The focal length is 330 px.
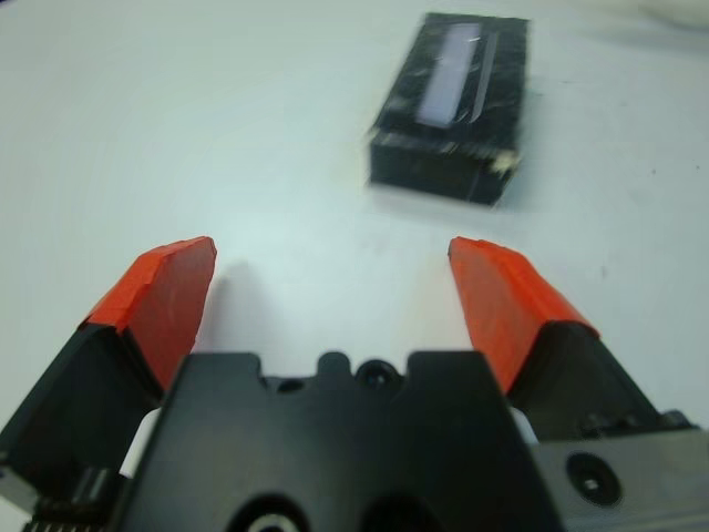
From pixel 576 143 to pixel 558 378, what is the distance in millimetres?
165

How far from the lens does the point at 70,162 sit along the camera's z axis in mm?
187

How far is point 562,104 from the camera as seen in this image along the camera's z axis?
19.9 centimetres

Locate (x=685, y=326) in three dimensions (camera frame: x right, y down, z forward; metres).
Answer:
(0.135, 0.018, 0.124)

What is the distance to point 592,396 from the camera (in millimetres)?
66

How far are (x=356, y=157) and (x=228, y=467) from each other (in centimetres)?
16.5

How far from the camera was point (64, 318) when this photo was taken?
0.138 meters

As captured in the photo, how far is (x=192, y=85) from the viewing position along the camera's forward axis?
8.65 inches

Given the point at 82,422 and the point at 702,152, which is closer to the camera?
the point at 82,422

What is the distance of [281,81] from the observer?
22.1 centimetres

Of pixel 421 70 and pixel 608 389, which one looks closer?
pixel 608 389

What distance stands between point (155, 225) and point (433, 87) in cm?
15.1

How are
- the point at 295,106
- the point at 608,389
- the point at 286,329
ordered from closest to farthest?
the point at 608,389 < the point at 286,329 < the point at 295,106

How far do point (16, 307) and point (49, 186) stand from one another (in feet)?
0.243

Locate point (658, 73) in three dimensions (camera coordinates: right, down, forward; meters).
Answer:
(0.221, -0.140, 0.216)

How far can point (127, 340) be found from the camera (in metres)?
0.077

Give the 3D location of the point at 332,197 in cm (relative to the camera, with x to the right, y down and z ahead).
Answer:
(0.0, -4.1, 16.7)

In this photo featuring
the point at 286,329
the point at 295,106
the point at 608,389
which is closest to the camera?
the point at 608,389

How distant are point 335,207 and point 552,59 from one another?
20.1 centimetres

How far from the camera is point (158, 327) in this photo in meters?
0.089

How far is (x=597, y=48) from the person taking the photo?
23.5 cm

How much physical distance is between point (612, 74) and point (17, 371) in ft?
1.196

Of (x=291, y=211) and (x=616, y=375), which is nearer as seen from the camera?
(x=616, y=375)
